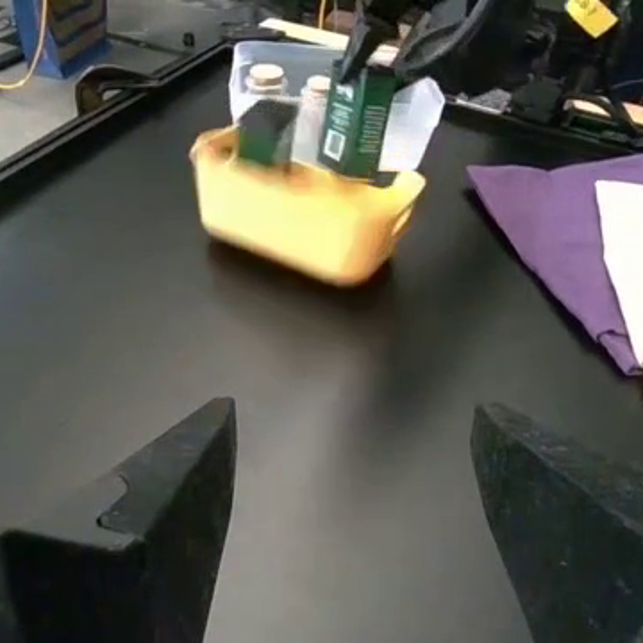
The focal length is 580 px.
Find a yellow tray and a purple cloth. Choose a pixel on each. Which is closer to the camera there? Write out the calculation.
Yellow tray: at (308, 217), depth ≈ 38.5 cm
Purple cloth: at (538, 202), depth ≈ 50.3 cm
Comparison: 38.5 < 50.3
Closer to the camera: yellow tray
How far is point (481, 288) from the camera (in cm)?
42.6
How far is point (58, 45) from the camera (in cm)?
263.8
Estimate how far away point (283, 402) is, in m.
0.339
